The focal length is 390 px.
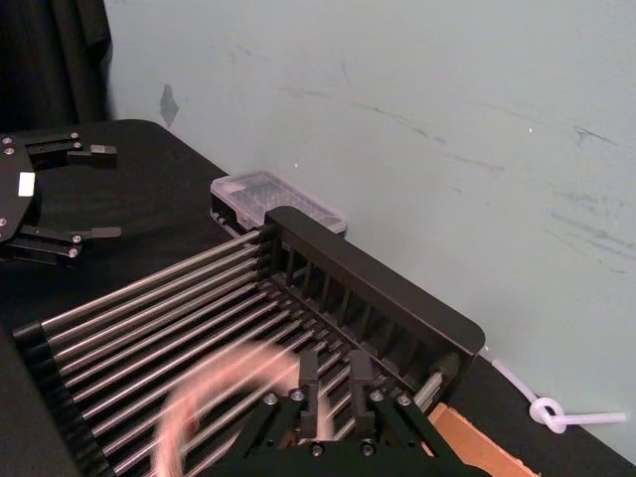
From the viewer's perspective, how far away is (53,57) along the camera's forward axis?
761 mm

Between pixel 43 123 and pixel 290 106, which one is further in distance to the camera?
pixel 43 123

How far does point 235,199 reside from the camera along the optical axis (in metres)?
0.457

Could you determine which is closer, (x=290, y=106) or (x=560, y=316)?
(x=560, y=316)

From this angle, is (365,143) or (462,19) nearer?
(462,19)

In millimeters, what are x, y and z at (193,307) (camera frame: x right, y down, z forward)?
(-111, 55, 340)

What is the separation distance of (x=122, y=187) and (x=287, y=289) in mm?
312

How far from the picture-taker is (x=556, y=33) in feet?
0.826

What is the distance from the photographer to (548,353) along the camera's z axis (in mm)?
327

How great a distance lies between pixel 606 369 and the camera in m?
0.297

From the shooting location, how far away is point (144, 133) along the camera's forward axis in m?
0.703

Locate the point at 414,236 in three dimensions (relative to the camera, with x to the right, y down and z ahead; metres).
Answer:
(0.094, -0.008, 0.391)

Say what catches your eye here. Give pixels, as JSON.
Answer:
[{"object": "white knotted cord", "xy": [556, 415]}]

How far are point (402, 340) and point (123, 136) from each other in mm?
609

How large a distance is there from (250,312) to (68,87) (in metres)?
0.736

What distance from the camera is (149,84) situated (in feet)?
2.395

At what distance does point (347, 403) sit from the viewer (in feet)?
0.999

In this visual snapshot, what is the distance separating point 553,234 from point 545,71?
0.382 ft
